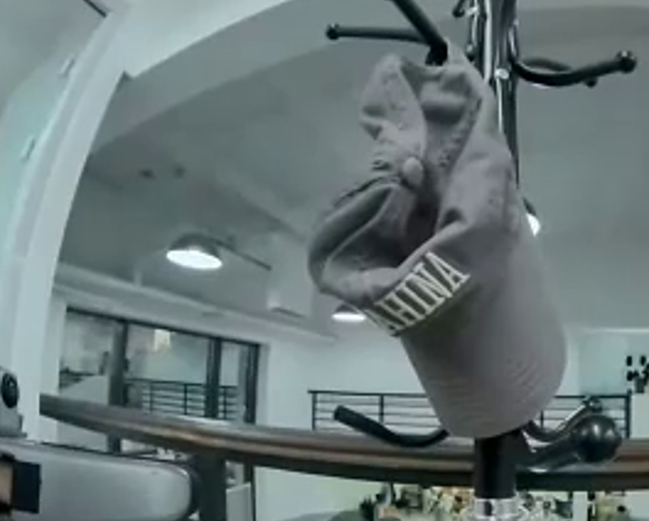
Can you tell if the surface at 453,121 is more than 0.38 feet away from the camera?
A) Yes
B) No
A
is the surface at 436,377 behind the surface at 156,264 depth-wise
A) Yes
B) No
B
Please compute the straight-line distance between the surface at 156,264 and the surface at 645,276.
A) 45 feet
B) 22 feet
B
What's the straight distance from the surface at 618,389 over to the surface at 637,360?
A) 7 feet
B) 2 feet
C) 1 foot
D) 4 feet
B
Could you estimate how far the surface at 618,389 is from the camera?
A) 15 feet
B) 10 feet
A
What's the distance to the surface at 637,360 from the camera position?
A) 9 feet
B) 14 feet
B
